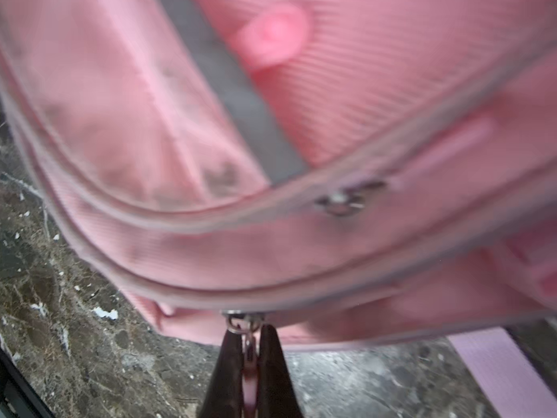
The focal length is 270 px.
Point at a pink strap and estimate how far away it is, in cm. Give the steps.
Location: (520, 397)
Edges: (485, 394), (528, 362)
Span in the image = √((528 − 485)² + (394 − 362)²) = 54 px
Real span ≈ 2.7 cm
Depth = focal length × real span ÷ span in the image = 270 × 2.7 ÷ 54 = 13.5 cm
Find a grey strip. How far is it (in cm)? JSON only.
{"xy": [190, 19], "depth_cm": 6.4}
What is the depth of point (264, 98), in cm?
6.1
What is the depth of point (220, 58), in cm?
6.2
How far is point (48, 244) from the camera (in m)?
0.288
